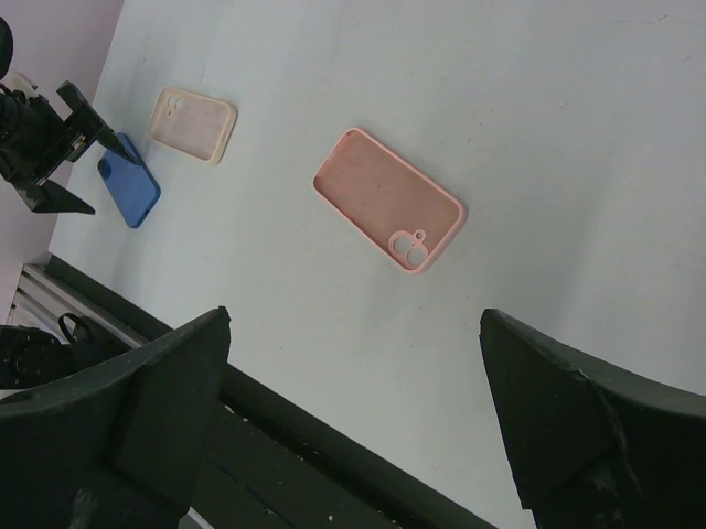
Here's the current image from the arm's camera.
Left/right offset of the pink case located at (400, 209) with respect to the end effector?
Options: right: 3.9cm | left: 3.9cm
right: 3.9cm
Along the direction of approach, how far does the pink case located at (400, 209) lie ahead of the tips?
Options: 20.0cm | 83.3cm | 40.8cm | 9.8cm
20.0cm
